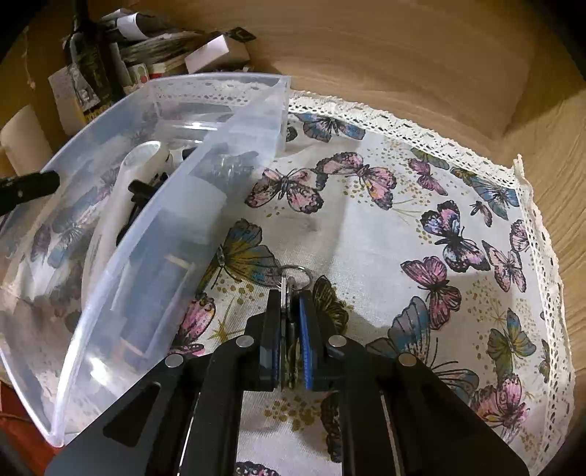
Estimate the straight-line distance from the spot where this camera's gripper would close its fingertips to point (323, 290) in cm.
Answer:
2.2

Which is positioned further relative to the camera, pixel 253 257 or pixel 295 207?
pixel 295 207

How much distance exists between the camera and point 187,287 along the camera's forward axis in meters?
0.119

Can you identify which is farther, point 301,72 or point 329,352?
point 301,72

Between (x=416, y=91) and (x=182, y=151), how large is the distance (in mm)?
323

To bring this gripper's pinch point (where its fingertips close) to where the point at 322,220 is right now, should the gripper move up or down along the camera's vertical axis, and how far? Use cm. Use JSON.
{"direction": "up", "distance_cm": 5.2}

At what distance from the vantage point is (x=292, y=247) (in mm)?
147

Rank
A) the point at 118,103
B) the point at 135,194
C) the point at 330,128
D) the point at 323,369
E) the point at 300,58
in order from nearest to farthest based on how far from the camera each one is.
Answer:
the point at 323,369 → the point at 135,194 → the point at 118,103 → the point at 330,128 → the point at 300,58

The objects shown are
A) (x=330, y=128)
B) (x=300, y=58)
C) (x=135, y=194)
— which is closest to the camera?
(x=135, y=194)

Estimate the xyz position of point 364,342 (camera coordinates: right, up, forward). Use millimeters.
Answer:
(44, -57, 114)

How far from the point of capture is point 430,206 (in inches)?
6.98

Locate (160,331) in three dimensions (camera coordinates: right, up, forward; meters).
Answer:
(-0.066, -0.046, 0.098)

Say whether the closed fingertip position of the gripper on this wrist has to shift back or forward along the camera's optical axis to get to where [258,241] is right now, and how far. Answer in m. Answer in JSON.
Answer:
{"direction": "forward", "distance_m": 0.019}

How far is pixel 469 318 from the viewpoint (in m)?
0.119

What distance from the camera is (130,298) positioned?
0.068 meters

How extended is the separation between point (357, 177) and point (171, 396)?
0.200 metres

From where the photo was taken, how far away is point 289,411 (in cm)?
9.3

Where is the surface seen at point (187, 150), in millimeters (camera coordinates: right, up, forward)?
(-97, 89, 191)

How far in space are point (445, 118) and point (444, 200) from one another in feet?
0.604

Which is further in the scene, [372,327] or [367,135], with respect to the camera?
[367,135]

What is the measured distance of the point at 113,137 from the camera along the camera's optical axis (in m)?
0.157

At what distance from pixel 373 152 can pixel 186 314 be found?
22.5cm

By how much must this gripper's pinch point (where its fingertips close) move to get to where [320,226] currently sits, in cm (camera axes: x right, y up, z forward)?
(2.2, 4.8, 2.9)

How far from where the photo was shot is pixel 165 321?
0.331 ft

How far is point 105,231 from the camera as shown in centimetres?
11.4

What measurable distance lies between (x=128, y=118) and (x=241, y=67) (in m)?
0.186

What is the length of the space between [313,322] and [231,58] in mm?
336
